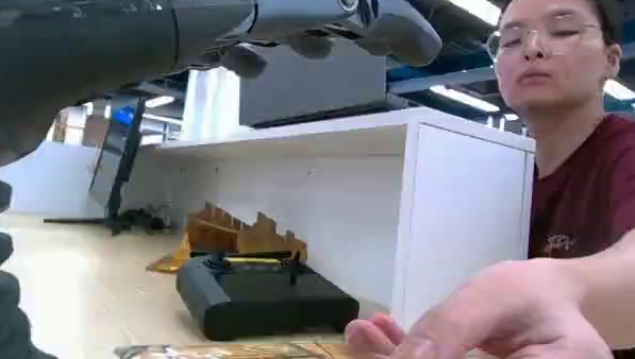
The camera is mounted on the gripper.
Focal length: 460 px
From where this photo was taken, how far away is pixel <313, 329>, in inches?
I'd estimate 18.9 in.
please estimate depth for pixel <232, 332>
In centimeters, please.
About 43.2 cm from the camera.
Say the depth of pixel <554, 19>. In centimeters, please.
Roughly 54.1 cm from the viewpoint.
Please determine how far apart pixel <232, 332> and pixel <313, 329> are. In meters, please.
About 0.090 m.
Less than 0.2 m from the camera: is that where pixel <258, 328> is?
Nope.
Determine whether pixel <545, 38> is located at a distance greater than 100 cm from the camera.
Nope.
